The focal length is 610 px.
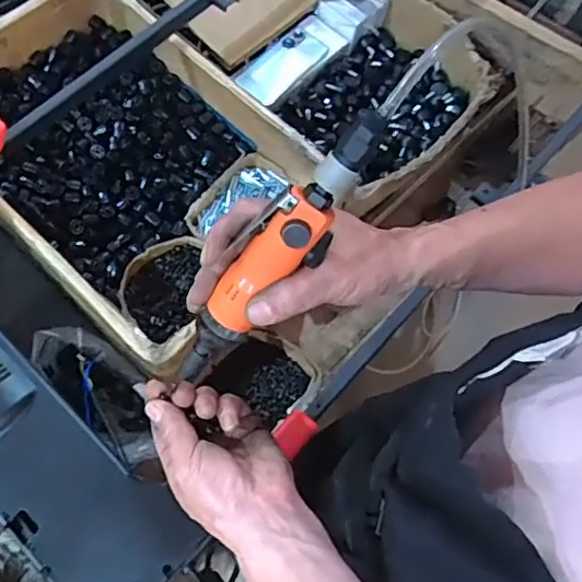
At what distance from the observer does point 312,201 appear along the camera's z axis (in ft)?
1.347

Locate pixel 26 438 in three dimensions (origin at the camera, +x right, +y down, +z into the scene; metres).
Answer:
(-0.254, 0.141, 0.569)

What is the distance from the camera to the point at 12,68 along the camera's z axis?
862mm

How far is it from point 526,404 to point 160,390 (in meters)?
0.283

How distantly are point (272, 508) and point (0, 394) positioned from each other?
0.977ft

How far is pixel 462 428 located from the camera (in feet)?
1.336

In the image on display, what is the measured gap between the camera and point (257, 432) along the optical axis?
518mm

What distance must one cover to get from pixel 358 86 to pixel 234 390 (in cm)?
50.4

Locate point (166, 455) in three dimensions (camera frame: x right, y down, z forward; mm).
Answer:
(-106, 137, 511)

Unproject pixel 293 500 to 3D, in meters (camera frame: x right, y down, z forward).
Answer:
(-0.001, 0.158, 0.480)

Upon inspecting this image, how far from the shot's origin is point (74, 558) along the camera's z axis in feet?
1.784

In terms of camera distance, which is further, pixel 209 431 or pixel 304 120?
pixel 304 120

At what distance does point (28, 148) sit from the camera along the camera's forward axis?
838mm

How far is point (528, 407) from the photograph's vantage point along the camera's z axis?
37.1 cm

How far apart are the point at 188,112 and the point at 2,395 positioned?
49.9 cm

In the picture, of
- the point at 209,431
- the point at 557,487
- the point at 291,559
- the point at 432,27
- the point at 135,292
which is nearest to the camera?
the point at 557,487

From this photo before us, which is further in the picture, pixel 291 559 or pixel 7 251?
pixel 7 251

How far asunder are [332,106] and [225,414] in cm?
59.9

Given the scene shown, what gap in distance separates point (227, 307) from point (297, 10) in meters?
0.706

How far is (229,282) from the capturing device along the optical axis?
44.1cm

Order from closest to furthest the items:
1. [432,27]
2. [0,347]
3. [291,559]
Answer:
[291,559], [0,347], [432,27]

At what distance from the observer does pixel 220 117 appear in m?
0.881
